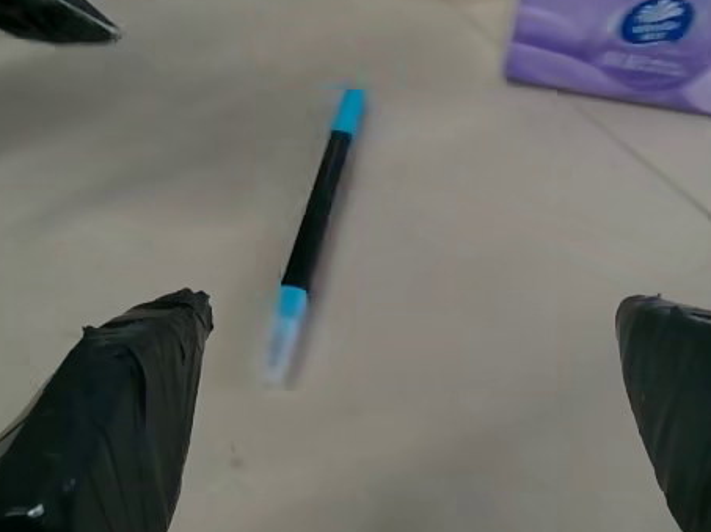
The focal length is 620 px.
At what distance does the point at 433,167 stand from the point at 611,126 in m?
0.082

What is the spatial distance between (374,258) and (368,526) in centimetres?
9.2

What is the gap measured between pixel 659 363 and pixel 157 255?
177mm

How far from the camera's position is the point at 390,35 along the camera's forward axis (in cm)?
30.8

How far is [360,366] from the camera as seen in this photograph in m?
0.195

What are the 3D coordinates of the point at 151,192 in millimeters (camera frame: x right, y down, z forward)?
(-80, -29, 241)

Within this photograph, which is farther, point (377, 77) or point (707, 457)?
point (377, 77)

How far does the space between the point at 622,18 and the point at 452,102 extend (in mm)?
74

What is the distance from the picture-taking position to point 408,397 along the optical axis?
0.616 feet

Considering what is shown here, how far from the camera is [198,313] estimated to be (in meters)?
0.098

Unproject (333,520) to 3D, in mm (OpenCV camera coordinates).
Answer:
(-6, 68, 164)

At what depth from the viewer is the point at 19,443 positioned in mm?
59

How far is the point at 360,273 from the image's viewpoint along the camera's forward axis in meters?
0.217

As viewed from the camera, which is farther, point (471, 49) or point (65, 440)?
point (471, 49)

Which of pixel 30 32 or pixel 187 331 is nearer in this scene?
pixel 187 331

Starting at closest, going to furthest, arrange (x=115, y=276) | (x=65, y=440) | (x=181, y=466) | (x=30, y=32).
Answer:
1. (x=65, y=440)
2. (x=181, y=466)
3. (x=30, y=32)
4. (x=115, y=276)

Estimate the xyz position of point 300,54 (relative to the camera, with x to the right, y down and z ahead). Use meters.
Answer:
(-0.027, -0.102, 0.298)

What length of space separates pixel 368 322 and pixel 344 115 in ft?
0.312

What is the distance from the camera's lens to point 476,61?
0.965 feet

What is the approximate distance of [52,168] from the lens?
0.817 feet

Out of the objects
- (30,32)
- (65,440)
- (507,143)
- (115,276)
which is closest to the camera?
(65,440)

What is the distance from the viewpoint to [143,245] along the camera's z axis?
225mm
